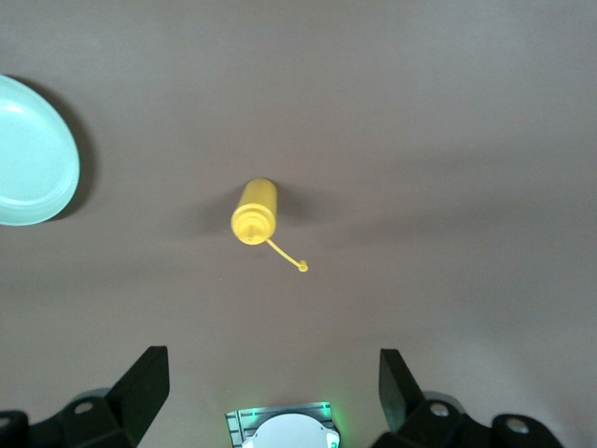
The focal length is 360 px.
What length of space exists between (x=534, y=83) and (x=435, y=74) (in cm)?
14.2

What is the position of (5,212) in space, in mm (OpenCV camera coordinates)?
(-415, -18, 502)

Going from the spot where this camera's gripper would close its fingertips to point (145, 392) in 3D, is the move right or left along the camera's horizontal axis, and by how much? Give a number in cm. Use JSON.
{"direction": "left", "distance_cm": 4.5}

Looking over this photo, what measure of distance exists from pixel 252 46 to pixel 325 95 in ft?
0.37

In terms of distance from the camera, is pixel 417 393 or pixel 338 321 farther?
pixel 338 321

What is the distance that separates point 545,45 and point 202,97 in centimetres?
46.2

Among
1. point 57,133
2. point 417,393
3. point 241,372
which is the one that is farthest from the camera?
point 241,372

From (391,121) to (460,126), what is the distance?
10.1 centimetres

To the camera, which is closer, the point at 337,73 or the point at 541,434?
the point at 541,434

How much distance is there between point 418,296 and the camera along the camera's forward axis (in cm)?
60.6

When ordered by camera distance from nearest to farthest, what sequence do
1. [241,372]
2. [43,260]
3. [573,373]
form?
[43,260] → [241,372] → [573,373]

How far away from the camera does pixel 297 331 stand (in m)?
0.62

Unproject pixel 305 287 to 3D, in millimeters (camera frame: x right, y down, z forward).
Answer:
(8, 100, 587)

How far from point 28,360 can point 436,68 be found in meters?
0.79

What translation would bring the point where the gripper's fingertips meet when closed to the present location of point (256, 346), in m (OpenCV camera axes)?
(-0.065, 0.151, 0.461)

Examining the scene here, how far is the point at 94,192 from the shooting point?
1.688ft

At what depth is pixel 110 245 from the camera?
1.786 feet

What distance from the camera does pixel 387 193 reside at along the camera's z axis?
1.760ft

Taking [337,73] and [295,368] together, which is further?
[295,368]

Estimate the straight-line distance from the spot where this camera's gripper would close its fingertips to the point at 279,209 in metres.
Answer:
0.38

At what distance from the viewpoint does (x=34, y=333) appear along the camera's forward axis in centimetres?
59.1

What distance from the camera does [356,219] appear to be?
1.801 feet

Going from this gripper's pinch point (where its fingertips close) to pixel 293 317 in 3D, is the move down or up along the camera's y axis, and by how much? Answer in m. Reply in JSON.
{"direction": "down", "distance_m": 0.096}

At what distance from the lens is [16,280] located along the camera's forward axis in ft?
1.82

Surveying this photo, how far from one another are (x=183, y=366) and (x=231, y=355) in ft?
0.29

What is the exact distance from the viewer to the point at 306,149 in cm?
50.8

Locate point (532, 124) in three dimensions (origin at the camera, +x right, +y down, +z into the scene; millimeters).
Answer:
(333, -145, 513)
